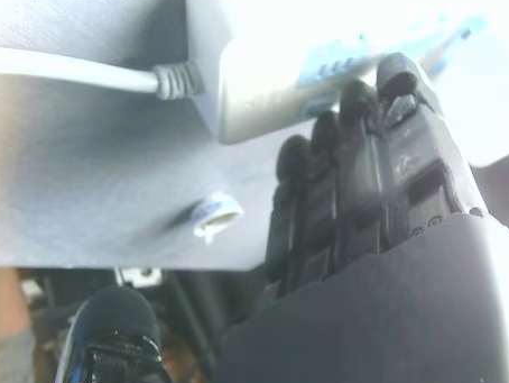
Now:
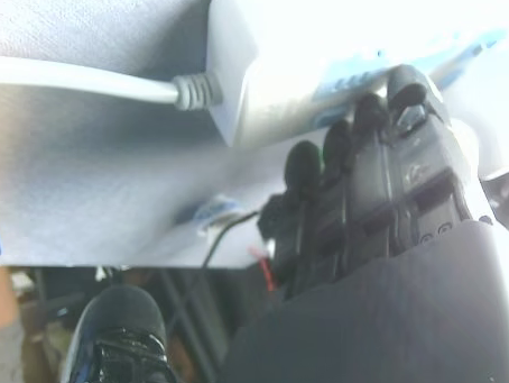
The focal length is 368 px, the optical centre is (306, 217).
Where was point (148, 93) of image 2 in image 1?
[126, 82]
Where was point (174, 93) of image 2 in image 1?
[154, 82]
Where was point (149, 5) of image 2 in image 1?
out of view
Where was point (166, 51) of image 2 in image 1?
[146, 41]
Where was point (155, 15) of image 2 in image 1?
[131, 3]
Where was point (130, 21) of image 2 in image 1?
[107, 11]
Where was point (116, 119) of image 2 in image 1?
[102, 113]
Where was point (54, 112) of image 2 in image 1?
[38, 107]
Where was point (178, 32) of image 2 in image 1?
[157, 21]
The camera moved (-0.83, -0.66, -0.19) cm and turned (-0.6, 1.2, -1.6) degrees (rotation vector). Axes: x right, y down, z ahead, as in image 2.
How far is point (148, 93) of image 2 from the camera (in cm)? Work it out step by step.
In image 1: (126, 82)
Lens distortion: small
With the camera's turn undone = (126, 82) rotated by (0.6, -1.2, 1.6) degrees = (120, 71)
Parallax in x = 120 - 148 = -28 px
Pixels from centre = 120 - 306 = -186 px
Depth = (focal length × move right - pixels from centre × move ahead) / parallax = (368 × (-0.83) - (-186) × (-0.19)) / (-28) = (-305.44 - 35.34) / (-28) = -340.78 / (-28) = 12.2 cm
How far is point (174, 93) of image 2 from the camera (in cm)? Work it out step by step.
In image 1: (154, 82)
Lens distortion: small
With the camera's turn undone = (154, 82) rotated by (0.6, -1.2, 1.6) degrees = (148, 72)
Parallax in x = 148 - 174 = -26 px
Pixels from centre = 148 - 306 = -158 px
Depth = (focal length × move right - pixels from centre × move ahead) / parallax = (368 × (-0.83) - (-158) × (-0.19)) / (-26) = (-305.44 - 30.02) / (-26) = -335.46 / (-26) = 12.9 cm
